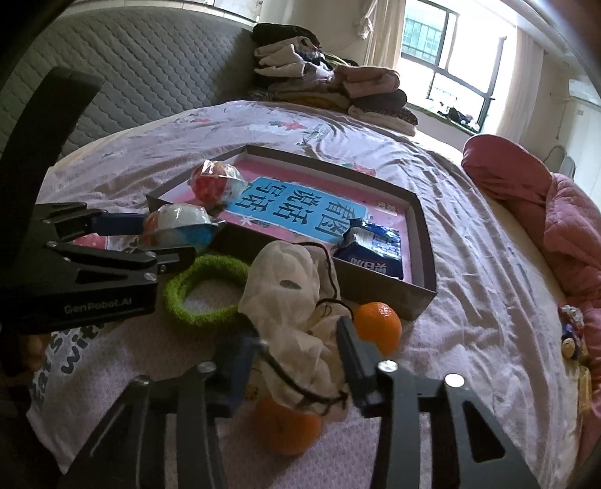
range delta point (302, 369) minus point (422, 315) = -9.5cm
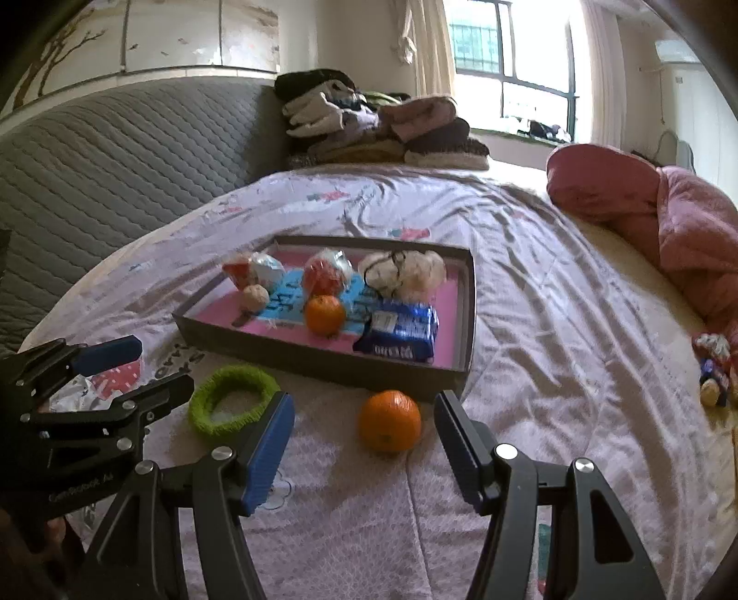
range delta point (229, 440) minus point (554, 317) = -9.7cm
